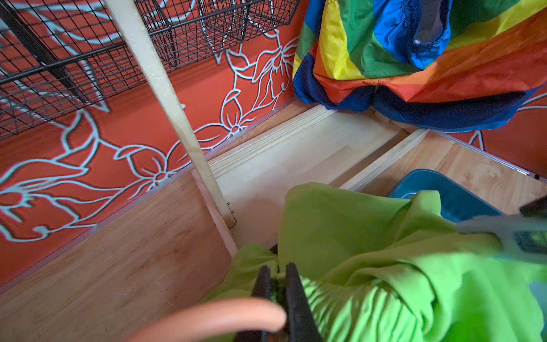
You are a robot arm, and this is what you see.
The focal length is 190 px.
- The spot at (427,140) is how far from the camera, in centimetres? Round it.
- 53 centimetres.
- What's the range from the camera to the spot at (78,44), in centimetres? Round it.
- 27 centimetres.
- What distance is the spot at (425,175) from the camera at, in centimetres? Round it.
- 40 centimetres.
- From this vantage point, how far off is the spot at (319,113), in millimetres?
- 559 millimetres.
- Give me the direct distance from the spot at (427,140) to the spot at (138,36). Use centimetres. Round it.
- 64 centimetres.
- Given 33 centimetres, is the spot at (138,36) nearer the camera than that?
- Yes.
